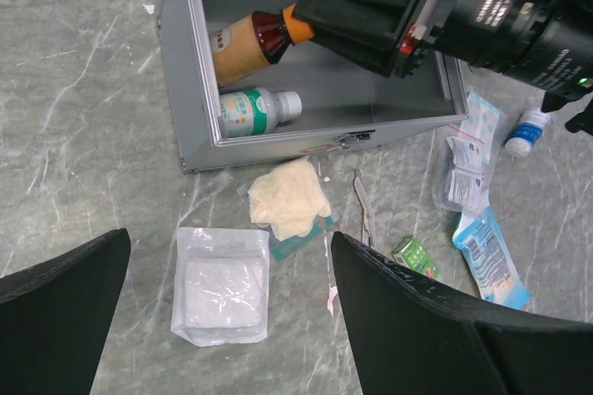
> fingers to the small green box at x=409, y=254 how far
340 mm
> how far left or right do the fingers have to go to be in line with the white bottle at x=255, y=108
15 mm right
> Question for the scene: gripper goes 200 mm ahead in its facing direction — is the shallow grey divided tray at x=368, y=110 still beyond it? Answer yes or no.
Yes
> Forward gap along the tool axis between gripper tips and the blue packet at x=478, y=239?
175 mm
